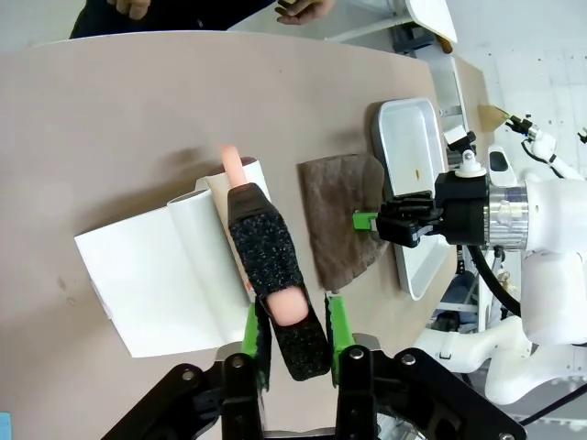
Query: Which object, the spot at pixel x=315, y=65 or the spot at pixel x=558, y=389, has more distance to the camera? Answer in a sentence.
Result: Between the spot at pixel x=315, y=65 and the spot at pixel x=558, y=389, the object deeper in the scene is the spot at pixel x=558, y=389.
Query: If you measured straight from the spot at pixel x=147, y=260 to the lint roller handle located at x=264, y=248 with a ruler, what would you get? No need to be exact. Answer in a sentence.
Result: The 3D distance between the spot at pixel x=147, y=260 and the lint roller handle located at x=264, y=248 comes to 0.12 m.
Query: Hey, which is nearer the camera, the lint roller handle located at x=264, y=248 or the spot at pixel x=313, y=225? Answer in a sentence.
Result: The lint roller handle located at x=264, y=248 and the spot at pixel x=313, y=225 differ in depth, and the closer of them is the lint roller handle located at x=264, y=248.
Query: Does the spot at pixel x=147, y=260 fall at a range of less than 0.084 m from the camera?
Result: No.
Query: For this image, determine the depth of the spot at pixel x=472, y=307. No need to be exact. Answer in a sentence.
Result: The camera's distance to the spot at pixel x=472, y=307 comes out to 1.98 m.
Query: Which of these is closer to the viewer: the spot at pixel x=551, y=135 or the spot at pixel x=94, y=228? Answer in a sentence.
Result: Between the spot at pixel x=551, y=135 and the spot at pixel x=94, y=228, the one more in the foreground is the spot at pixel x=94, y=228.
